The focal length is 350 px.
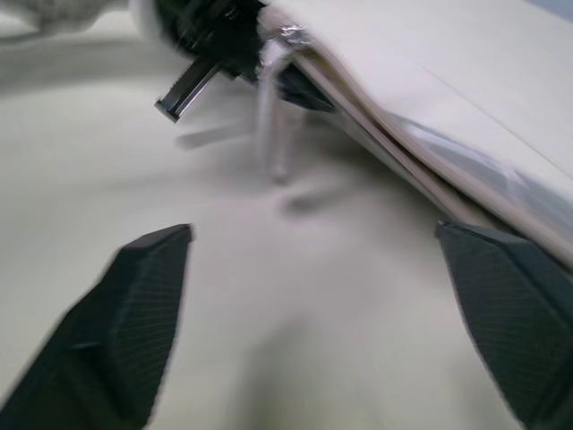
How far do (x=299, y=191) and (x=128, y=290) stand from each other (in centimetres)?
15.3

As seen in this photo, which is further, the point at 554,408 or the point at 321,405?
the point at 321,405

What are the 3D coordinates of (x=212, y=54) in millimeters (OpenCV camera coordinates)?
(-36, -83, 183)

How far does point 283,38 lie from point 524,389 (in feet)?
0.445

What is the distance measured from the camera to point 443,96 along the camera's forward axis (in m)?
0.334

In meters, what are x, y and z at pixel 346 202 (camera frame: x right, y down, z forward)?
(0.037, -0.007, 0.207)

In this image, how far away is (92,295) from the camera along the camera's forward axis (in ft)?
0.210

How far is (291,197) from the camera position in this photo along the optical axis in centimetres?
20.6

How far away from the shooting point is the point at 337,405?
134 millimetres

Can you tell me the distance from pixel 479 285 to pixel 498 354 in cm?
1.5

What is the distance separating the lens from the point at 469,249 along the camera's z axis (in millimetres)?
86

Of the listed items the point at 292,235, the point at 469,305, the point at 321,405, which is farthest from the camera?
the point at 292,235

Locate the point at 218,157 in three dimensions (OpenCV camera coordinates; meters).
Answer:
(-0.040, -0.036, 0.220)

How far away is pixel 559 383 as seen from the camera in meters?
0.061

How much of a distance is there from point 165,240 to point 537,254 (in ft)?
0.266

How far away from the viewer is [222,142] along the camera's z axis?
0.748 ft

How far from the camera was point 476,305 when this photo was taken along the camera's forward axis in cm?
8.2

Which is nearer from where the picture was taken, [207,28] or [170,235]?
[170,235]

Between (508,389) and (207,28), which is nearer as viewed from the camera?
(508,389)

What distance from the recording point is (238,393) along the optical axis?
128 mm

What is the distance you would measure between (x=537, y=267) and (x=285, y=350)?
0.101m

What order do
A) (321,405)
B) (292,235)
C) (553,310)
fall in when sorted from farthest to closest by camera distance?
(292,235) → (321,405) → (553,310)

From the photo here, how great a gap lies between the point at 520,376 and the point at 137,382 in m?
0.073
